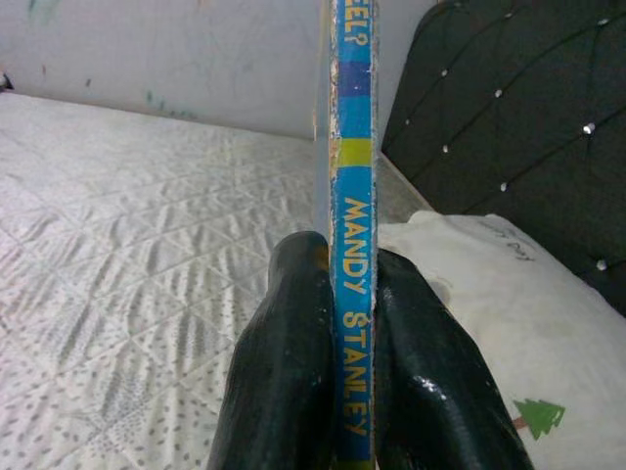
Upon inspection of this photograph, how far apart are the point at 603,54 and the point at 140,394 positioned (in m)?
0.902

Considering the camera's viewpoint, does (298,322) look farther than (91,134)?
No

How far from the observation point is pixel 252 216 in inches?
34.99

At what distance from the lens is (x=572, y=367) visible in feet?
1.517

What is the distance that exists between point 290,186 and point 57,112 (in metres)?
0.740

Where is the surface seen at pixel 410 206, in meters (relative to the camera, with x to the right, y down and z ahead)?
(0.260, -0.084, 1.126)

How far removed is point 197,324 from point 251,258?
19.9 centimetres

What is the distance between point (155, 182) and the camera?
92.2cm

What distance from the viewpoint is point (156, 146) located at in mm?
1096

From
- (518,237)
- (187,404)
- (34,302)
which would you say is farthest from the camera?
(518,237)

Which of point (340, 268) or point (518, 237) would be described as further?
point (518, 237)

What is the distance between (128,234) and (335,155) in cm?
75.3

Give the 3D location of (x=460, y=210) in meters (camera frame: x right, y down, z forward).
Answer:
(0.365, -0.066, 1.023)

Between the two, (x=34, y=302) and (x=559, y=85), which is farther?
(x=559, y=85)

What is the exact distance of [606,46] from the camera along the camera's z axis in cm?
68.7

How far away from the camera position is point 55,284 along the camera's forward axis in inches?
23.22

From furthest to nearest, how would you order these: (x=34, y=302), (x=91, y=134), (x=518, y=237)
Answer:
(x=91, y=134), (x=518, y=237), (x=34, y=302)

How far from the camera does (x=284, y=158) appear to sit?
1.233 m

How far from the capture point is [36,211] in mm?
735

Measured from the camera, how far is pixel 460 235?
0.701 meters

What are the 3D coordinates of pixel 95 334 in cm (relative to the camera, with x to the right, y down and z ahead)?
(-30.2, 13.3, 53.0)

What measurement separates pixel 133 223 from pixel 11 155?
1.297 feet

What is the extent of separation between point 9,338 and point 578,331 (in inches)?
28.44
